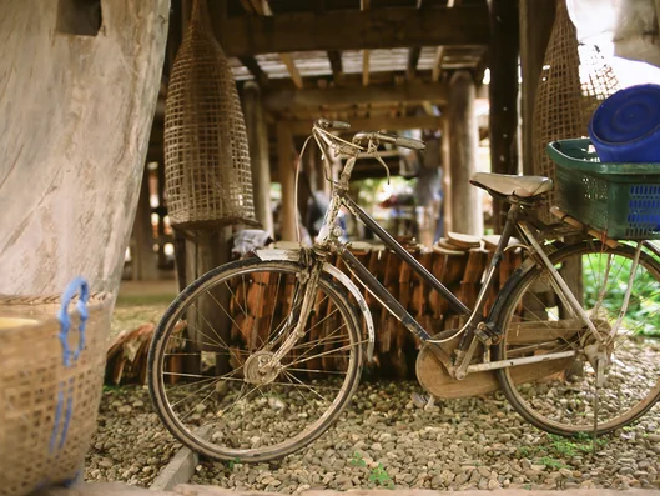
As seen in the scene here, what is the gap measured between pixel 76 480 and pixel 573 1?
259cm

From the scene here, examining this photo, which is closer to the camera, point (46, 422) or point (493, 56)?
point (46, 422)

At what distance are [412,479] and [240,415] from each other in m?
1.16

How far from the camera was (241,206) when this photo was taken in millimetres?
3620

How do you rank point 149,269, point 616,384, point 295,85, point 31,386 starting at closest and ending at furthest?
point 31,386
point 616,384
point 295,85
point 149,269

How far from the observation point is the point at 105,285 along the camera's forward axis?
216 centimetres

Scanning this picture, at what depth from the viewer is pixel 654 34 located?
2163 mm

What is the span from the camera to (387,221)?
17451mm

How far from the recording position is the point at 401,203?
1613 cm

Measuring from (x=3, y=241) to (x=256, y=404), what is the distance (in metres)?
1.79

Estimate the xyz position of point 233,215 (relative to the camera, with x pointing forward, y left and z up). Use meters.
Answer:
(3.53, 0.57, 0.19)

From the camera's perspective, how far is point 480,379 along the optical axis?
285 centimetres

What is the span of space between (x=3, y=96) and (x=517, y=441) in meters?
2.73

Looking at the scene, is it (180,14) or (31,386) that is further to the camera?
(180,14)

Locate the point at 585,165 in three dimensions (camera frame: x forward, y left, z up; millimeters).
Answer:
(2537, -1104, 355)

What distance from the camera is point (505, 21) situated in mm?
4596

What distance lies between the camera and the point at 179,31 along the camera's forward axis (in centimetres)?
461

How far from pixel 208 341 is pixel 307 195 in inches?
295

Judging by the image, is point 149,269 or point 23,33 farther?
point 149,269

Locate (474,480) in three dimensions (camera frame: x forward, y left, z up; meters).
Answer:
(2.52, -0.62, -0.99)

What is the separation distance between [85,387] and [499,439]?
2034 mm

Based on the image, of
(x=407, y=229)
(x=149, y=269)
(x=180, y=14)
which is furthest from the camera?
(x=407, y=229)

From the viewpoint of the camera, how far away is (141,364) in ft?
13.1
